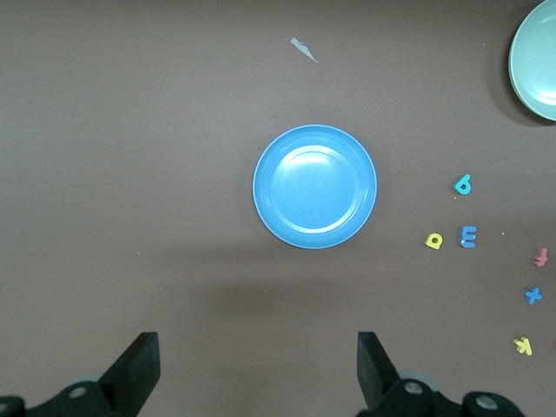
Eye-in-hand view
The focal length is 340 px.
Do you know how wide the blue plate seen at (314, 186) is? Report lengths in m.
0.200
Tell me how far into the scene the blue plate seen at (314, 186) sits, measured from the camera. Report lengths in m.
0.552
